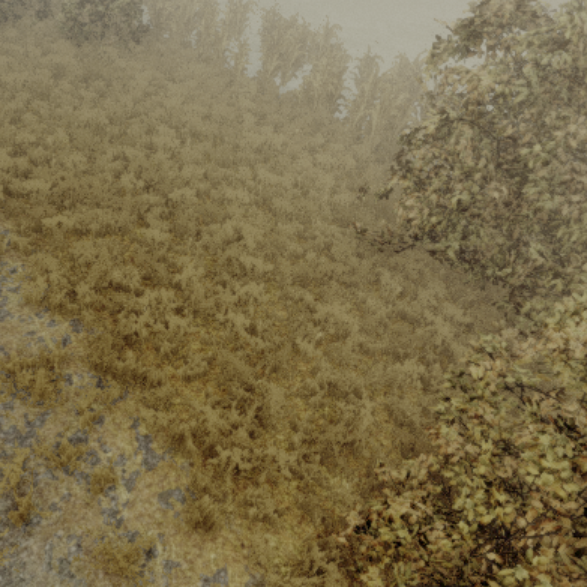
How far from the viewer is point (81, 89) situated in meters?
12.2

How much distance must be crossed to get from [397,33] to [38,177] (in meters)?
22.7

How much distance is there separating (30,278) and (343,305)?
5267 millimetres

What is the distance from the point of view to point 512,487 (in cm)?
487

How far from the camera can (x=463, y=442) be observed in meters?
5.30

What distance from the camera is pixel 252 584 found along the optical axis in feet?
18.2

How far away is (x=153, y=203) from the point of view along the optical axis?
960 cm

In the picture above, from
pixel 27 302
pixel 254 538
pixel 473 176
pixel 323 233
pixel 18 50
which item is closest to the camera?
pixel 254 538

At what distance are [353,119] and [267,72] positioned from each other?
3679 mm

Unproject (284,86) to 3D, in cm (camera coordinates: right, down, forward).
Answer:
(-35, -732, 1641)

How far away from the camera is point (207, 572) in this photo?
545 cm

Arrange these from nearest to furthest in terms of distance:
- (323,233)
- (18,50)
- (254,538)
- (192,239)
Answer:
(254,538) → (192,239) → (323,233) → (18,50)

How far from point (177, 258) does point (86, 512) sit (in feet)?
15.6

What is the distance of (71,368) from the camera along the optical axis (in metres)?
6.64

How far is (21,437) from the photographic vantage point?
5.80 meters

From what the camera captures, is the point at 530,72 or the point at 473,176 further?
the point at 473,176

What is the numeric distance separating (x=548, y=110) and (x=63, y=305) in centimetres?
783

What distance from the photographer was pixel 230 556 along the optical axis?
5651mm

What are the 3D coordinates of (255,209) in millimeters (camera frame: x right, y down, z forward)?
(-831, -1818, 10108)

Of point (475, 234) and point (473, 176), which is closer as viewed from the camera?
point (473, 176)

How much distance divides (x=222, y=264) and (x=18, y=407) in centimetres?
438

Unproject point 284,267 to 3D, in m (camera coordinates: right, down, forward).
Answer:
(-0.20, -0.49, 8.73)

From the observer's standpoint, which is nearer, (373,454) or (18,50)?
(373,454)
